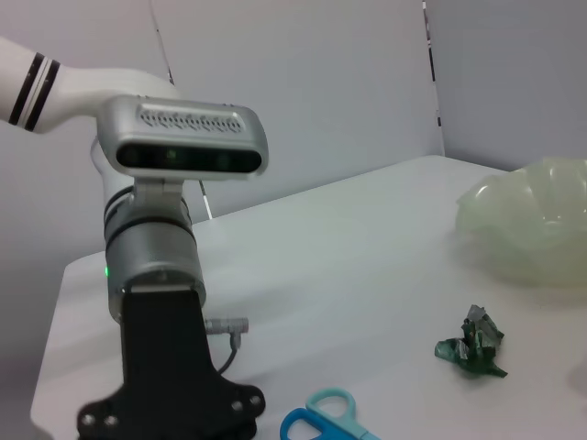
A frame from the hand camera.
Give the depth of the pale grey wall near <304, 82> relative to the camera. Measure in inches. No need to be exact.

33 in

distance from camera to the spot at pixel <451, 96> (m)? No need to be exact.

0.86 m

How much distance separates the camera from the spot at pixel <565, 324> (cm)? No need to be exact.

40 cm

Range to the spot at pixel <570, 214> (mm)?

547 mm

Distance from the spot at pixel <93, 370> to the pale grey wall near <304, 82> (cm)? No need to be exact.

53 cm

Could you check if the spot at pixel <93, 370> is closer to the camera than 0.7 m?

yes

